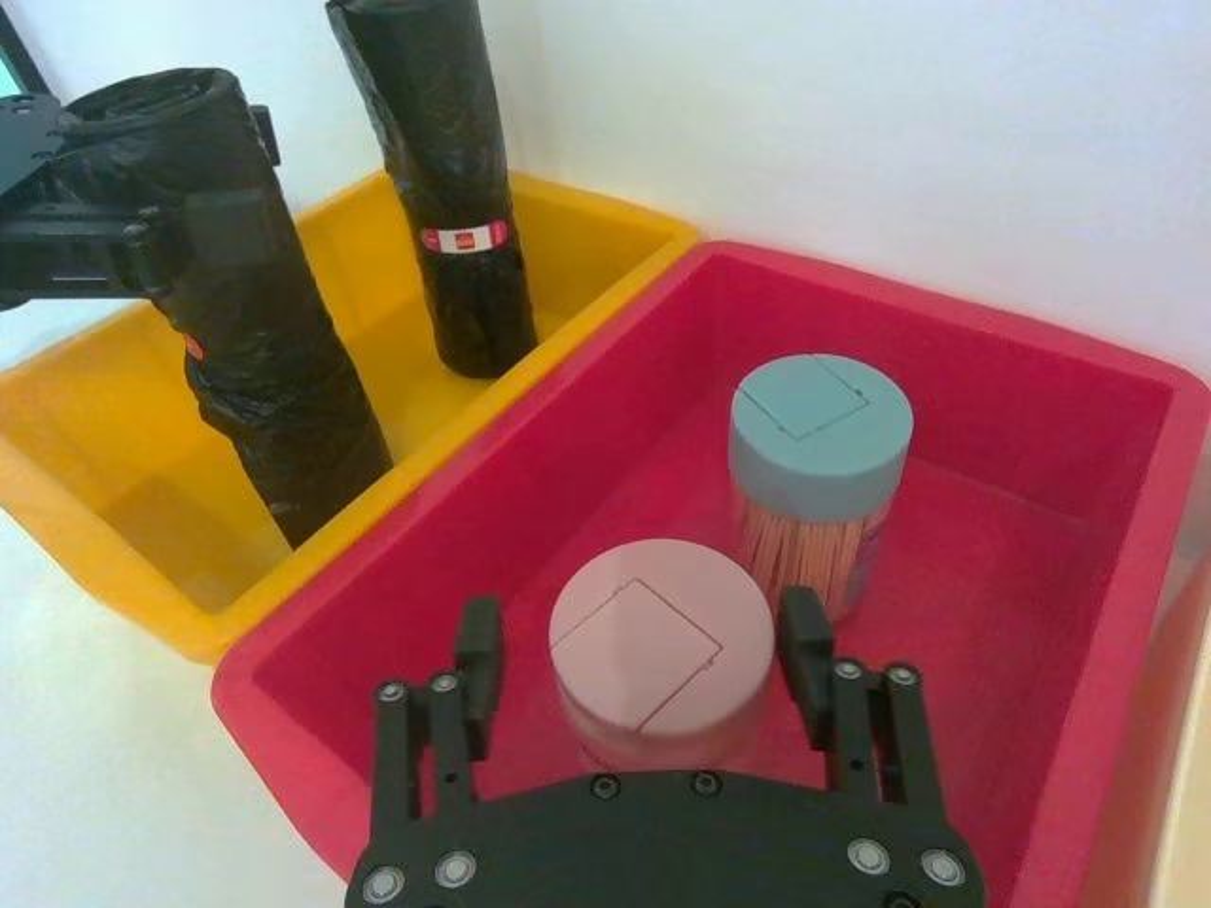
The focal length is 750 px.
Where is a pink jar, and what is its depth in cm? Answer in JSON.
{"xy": [663, 653], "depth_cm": 15.5}
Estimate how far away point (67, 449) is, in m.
0.290
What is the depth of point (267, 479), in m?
0.257
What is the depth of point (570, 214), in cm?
33.1
